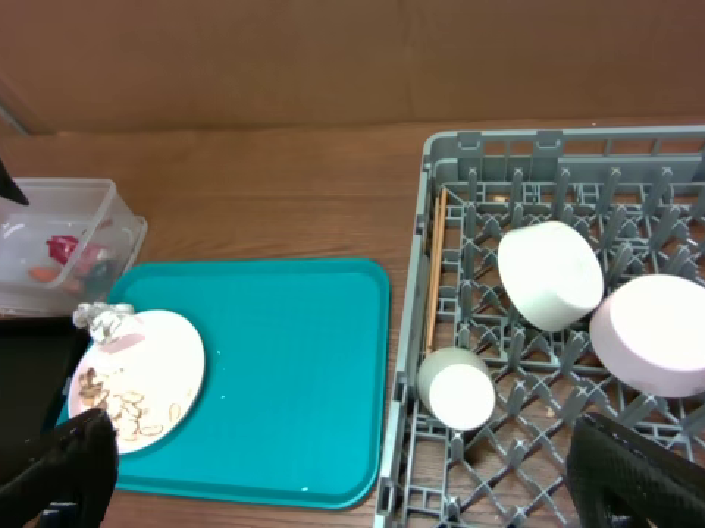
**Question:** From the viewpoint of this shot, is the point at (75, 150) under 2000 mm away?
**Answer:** yep

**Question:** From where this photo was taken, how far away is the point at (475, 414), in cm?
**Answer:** 41.5 cm

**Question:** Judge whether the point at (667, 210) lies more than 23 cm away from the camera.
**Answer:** yep

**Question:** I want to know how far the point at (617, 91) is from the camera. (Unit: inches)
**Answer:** 26.4 in

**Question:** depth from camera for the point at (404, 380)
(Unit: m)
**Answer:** 0.463 m

